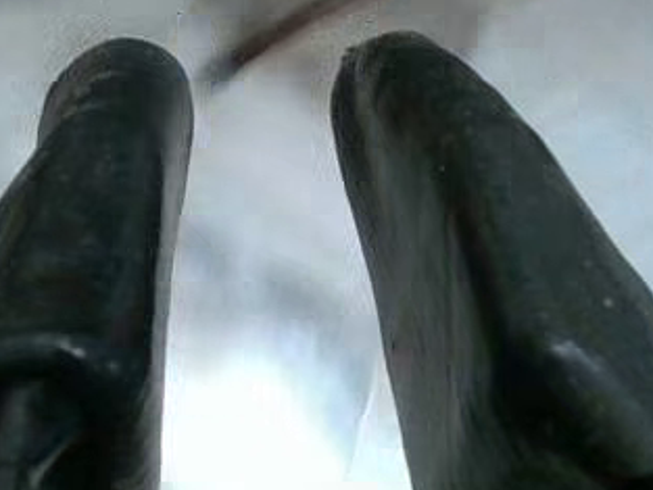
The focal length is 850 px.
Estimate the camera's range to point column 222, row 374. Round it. It's 77 cm away.
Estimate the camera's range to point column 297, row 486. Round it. It's 77 cm away.
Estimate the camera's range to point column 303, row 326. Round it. It's 81 cm away.
